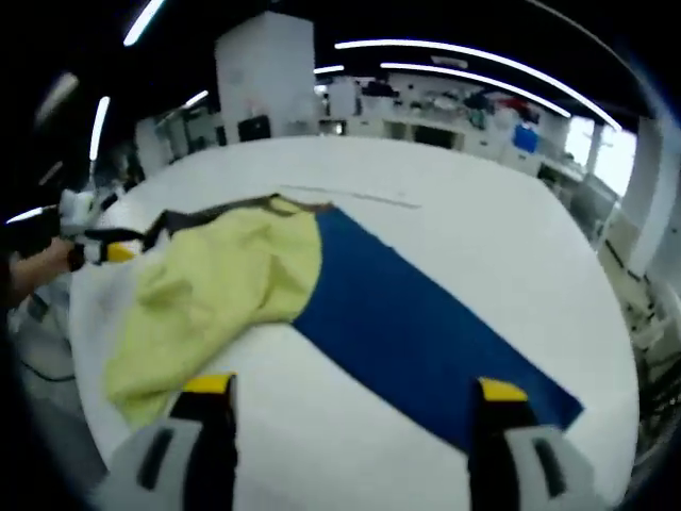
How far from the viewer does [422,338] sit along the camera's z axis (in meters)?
0.179

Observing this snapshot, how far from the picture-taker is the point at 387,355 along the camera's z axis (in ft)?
0.558

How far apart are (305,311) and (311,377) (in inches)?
2.51

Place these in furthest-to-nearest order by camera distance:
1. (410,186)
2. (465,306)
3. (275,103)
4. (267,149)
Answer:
(275,103), (267,149), (410,186), (465,306)

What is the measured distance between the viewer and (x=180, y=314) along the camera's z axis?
200 mm

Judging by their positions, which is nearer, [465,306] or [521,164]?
[465,306]

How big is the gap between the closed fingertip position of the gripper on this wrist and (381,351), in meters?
0.047

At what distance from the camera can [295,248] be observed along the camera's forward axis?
0.881ft

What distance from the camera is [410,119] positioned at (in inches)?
72.95

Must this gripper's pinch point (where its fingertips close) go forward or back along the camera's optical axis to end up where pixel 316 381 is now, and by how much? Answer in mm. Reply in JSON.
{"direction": "forward", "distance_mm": 30}

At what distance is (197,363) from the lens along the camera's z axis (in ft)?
0.526

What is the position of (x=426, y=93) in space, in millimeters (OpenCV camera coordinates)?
(1957, -4680, 4018)

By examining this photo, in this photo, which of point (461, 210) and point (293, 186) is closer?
point (461, 210)

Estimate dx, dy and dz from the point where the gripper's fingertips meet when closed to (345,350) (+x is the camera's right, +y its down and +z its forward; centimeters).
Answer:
(-1.5, 0.5, 4.6)

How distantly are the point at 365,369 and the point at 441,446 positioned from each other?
85 mm

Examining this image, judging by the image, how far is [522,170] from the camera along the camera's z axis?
147.7cm

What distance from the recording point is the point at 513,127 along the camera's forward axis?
136.5cm

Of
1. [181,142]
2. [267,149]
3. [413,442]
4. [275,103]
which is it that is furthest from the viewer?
[181,142]

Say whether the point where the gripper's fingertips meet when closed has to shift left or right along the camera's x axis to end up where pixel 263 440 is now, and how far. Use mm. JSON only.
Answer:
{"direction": "left", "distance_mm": 73}

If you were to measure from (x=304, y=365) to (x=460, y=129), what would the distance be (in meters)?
2.366

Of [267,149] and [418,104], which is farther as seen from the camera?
[418,104]

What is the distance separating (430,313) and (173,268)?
340 mm

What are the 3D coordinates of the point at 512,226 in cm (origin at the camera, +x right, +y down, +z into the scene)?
(29.3, -9.1, 31.8)

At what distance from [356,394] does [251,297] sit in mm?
140

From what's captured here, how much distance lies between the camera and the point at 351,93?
5.691ft

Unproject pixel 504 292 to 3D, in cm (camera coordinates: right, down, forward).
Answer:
(17.9, 1.8, 21.2)

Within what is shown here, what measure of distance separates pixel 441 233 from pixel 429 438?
25.9 centimetres
